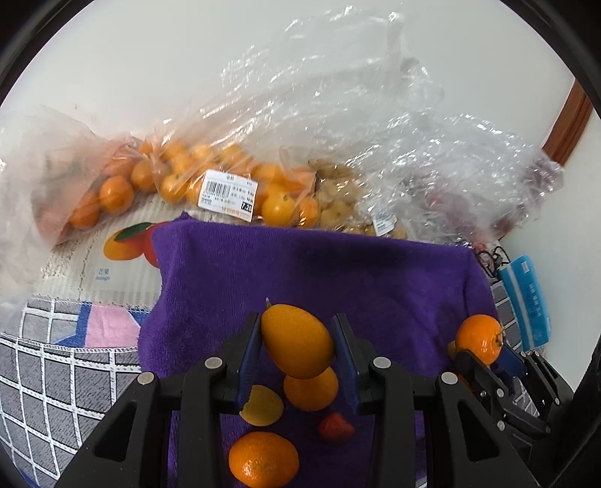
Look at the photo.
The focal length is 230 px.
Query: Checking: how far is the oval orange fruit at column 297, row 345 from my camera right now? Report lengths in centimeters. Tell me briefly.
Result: 10.1 centimetres or so.
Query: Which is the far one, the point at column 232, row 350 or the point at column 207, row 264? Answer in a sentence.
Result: The point at column 207, row 264 is the farther one.
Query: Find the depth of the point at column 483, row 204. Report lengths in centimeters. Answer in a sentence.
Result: The point at column 483, row 204 sits about 18.9 centimetres away.
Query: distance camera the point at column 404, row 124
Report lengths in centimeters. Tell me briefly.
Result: Around 18.2 centimetres.
